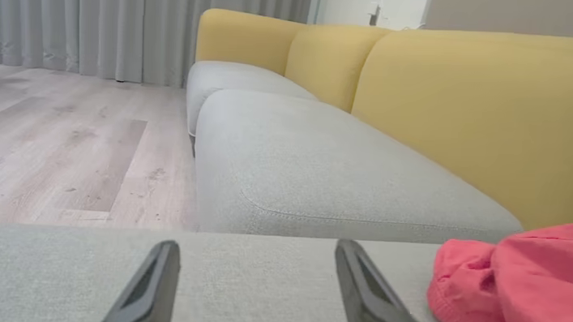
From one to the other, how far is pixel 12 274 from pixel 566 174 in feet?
2.798

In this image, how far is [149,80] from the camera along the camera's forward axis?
3.517m

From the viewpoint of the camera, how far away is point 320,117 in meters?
1.185

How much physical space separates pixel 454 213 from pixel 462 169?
348 mm

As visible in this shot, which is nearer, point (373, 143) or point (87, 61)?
point (373, 143)

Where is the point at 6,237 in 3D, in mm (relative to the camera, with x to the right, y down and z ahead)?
(-253, 67, 330)

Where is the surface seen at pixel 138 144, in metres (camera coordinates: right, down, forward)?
(-0.692, -0.077, 1.838)

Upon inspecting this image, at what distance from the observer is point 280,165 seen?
72.3 centimetres

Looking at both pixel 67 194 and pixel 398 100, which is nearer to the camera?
pixel 67 194

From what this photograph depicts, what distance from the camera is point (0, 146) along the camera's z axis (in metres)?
1.489

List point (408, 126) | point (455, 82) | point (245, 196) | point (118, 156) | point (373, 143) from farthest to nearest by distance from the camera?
point (118, 156) > point (408, 126) > point (455, 82) > point (373, 143) > point (245, 196)

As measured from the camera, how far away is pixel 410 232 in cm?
63.3

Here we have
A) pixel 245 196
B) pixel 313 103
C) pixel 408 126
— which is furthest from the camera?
pixel 313 103

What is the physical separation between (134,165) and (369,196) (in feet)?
3.888

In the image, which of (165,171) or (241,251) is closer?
(241,251)

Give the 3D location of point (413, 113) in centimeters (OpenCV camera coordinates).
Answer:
(38.0, -13.7, 125.5)

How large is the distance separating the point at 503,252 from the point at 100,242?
33.3cm

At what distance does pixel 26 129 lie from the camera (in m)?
1.738

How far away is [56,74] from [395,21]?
264.6 centimetres

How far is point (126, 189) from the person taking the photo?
4.380 ft

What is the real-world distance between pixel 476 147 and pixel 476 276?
0.763 m

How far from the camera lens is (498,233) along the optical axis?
68.5cm

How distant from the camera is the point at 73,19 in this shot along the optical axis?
3.243 m
